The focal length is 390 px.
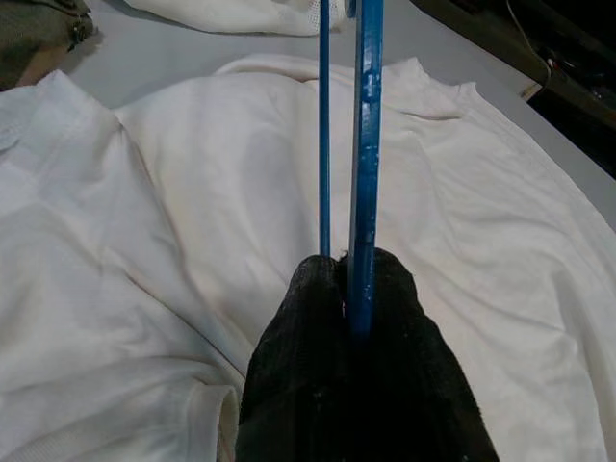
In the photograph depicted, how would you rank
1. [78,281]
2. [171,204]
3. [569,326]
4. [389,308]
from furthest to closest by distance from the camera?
[569,326], [171,204], [78,281], [389,308]

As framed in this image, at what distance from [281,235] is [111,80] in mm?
131

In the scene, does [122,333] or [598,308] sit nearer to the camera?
[122,333]

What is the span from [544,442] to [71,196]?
260 mm

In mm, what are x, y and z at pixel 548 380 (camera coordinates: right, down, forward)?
(143, 93, 236)

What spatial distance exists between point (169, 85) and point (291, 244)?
128mm

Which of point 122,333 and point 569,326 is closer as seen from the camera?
point 122,333

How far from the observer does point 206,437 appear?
0.425ft

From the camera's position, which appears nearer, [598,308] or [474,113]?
[598,308]

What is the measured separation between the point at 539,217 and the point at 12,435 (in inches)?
14.99

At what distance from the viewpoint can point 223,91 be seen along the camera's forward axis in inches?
9.37

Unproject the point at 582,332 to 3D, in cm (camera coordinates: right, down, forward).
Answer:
(19.2, 7.5, 27.6)

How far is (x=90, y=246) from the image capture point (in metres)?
0.148

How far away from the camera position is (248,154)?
212mm

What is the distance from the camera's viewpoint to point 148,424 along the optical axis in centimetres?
12.5

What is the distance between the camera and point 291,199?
0.696 feet

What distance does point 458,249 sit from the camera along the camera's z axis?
26.8 cm

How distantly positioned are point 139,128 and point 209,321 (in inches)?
4.19

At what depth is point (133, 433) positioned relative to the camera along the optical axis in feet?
0.400

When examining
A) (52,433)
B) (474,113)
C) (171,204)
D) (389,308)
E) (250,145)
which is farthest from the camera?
(474,113)

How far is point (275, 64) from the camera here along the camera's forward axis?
11.68 inches

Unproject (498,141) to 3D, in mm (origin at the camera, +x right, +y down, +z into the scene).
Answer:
(192, -89, 401)

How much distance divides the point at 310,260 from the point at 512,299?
227 mm
